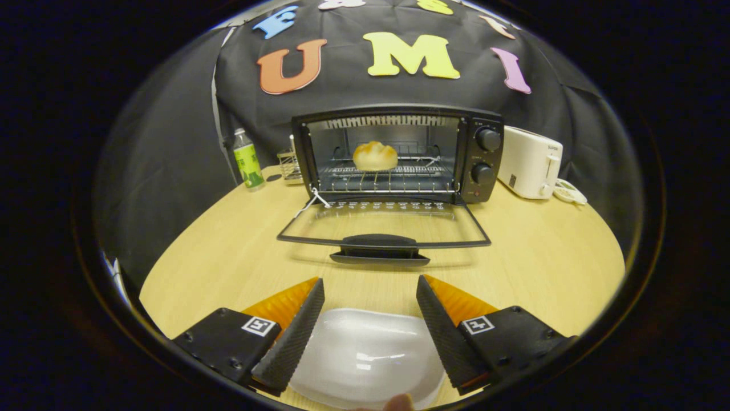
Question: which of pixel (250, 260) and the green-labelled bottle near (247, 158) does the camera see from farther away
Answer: green-labelled bottle near (247, 158)

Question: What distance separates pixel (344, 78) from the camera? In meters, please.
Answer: 0.484

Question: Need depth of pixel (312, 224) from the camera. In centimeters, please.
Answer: 30.8

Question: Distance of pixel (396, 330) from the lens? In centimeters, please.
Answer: 13.8

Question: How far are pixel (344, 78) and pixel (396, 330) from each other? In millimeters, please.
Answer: 757

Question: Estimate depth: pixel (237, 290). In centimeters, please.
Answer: 18.4

